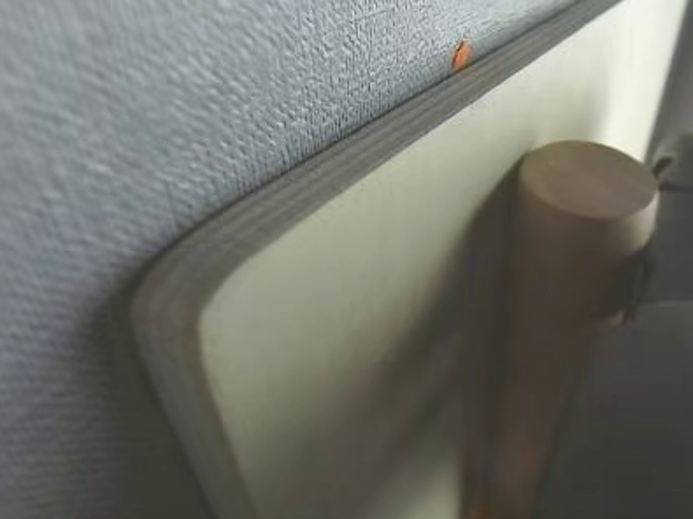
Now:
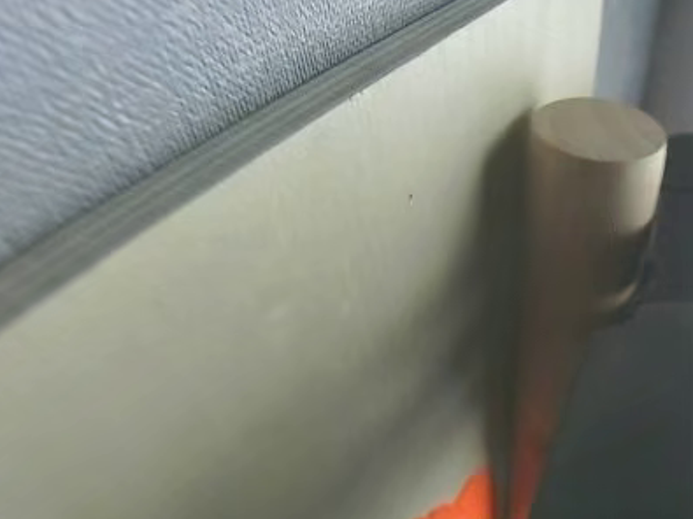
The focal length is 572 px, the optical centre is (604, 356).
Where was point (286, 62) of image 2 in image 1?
out of view
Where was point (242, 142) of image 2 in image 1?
out of view
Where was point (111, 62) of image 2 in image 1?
out of view
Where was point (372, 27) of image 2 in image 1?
out of view
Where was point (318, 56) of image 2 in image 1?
out of view
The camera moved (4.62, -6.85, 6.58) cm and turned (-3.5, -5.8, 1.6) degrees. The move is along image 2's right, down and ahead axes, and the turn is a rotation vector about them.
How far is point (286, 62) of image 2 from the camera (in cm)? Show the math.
In image 1: out of view, so can't triangulate
Estimated depth ≈ 6.2 cm
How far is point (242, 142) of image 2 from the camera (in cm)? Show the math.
In image 1: out of view, so can't triangulate
Estimated depth ≈ 5.7 cm
